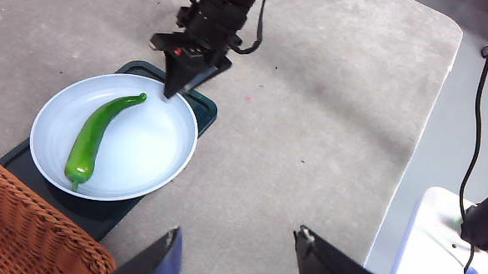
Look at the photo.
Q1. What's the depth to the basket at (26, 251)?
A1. 397 millimeters

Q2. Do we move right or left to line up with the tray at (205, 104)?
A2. left

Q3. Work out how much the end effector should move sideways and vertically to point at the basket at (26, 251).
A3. left: 223 millimeters / down: 154 millimeters

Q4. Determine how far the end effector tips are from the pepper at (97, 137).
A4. 385 millimeters

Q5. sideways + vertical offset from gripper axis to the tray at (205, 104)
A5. left: 51 millimeters / down: 41 millimeters

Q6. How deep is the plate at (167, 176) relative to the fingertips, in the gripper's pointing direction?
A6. 313 millimeters

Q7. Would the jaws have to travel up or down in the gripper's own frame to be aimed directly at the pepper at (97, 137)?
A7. down

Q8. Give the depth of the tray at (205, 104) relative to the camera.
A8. 548 millimeters

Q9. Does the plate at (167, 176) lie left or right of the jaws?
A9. left

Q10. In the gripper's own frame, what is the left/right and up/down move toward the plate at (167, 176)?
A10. left: 89 millimeters / down: 105 millimeters

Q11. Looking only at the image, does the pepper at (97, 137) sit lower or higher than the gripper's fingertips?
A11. higher

